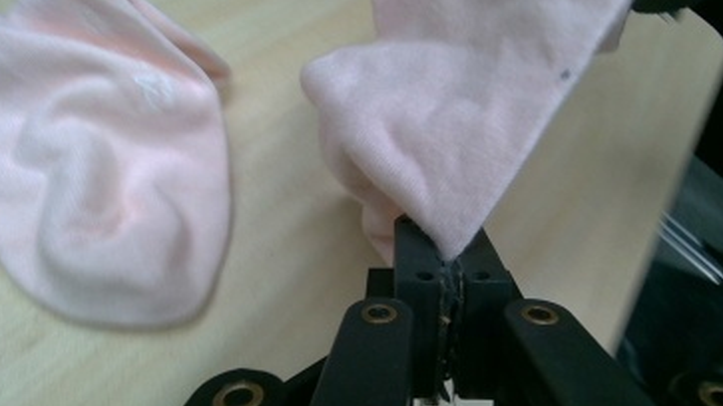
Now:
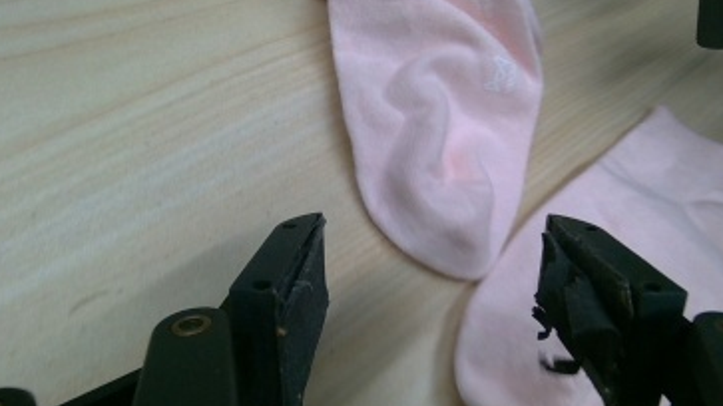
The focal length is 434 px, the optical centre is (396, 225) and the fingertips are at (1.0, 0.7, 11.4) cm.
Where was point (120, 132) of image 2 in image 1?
out of view
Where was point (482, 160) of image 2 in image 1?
[166, 189]
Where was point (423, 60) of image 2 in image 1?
[44, 107]
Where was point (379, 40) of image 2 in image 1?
out of view
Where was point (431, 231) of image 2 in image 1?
[93, 290]
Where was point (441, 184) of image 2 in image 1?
[107, 234]
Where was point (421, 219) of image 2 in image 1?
[76, 282]
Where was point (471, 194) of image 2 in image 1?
[143, 233]
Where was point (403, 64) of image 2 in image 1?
[26, 118]
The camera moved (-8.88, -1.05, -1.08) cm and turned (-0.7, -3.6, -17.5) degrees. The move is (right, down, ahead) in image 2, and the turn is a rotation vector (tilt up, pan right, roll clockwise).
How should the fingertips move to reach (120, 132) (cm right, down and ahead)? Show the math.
Match in image 1: out of view, so can't triangulate
Depth by eye ≈ 12.3 cm
Right of the camera = (x − centre x) × depth / focal length = (120 − 396) × 12.3 / 434 = -7.8 cm
Down from the camera = (y − centre y) × depth / focal length = (132 − 225) × 12.3 / 434 = -2.6 cm
From the fingertips = (right, down, depth) − fingertips = (-7.8, -2.6, 12.3) − (1.0, 0.7, 11.4) = (-8.8, -3.3, 0.9) cm
Would the fingertips close on that exact spot? no
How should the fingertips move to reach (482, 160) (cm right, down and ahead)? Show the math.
Match in image 1: (166, 189)
Lens distortion: small
Without the rotation = (166, 189) rotated by (0.7, 3.6, 17.5) degrees = (220, 123)
Disparity in x = 220 − 482 = -262 px
Pixels from centre = 220 − 396 = -176 px
Depth = (focal length × move right − pixels from centre × move ahead) / disparity = (434 × (-8.88) − (-176) × (-1.08)) / (-262) = (-3853.92 − 190.08) / (-262) = -4044 / (-262) = 15.4 cm
Right of the camera = (x − centre x) × depth / focal length = (482 − 396) × 15.4 / 434 = 3.1 cm
Down from the camera = (y − centre y) × depth / focal length = (160 − 225) × 15.4 / 434 = -2.3 cm
From the fingertips = (right, down, depth) − fingertips = (3.1, -2.3, 15.4) − (1.0, 0.7, 11.4) = (2.1, -3.0, 4.0) cm
Would the fingertips close on that exact spot? no
